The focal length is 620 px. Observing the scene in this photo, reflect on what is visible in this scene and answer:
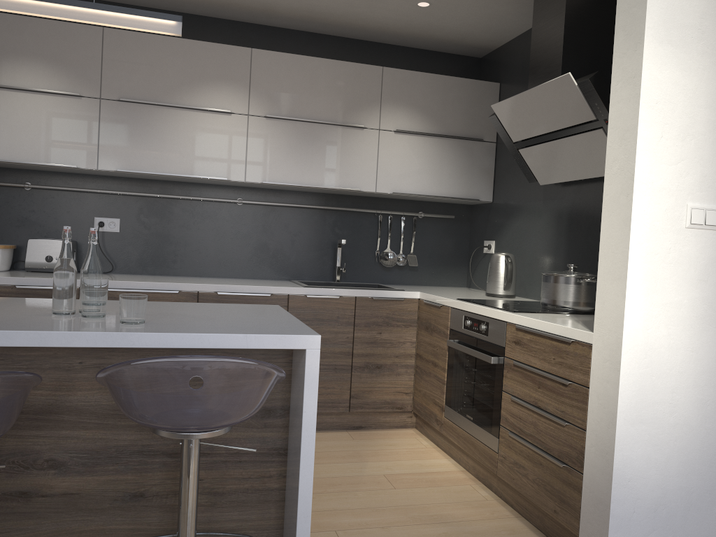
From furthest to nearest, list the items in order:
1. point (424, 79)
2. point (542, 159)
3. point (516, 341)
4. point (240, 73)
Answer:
1. point (424, 79)
2. point (240, 73)
3. point (542, 159)
4. point (516, 341)

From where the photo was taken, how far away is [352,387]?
145 inches

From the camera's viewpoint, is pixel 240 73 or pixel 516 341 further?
pixel 240 73

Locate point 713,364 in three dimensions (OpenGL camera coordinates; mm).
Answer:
(1225, -331, -2136)

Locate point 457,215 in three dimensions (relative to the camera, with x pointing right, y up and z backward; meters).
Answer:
(0.72, 0.38, -4.45)

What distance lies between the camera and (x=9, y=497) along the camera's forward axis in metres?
1.74

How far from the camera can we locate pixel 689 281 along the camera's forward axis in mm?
2089

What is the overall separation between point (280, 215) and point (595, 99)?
84.0 inches

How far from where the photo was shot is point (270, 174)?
3757 millimetres

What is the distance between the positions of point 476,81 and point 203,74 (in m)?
1.75

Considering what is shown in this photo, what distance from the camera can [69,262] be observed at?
6.09ft

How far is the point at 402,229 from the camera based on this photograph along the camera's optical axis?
4.30 m

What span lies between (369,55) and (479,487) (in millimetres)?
2839

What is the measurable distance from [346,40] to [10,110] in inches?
82.1

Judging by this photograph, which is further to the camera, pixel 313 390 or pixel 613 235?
pixel 613 235

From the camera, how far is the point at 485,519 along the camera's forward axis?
2.58m

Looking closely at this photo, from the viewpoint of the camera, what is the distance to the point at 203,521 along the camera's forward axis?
1.89 meters

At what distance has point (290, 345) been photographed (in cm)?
173

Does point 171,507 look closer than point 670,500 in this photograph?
Yes

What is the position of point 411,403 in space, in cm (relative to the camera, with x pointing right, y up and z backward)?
(33, -82, -378)

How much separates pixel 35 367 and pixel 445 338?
2142mm

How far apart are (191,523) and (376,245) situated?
2.86 meters

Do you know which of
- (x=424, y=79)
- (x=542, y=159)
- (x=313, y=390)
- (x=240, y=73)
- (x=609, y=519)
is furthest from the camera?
(x=424, y=79)
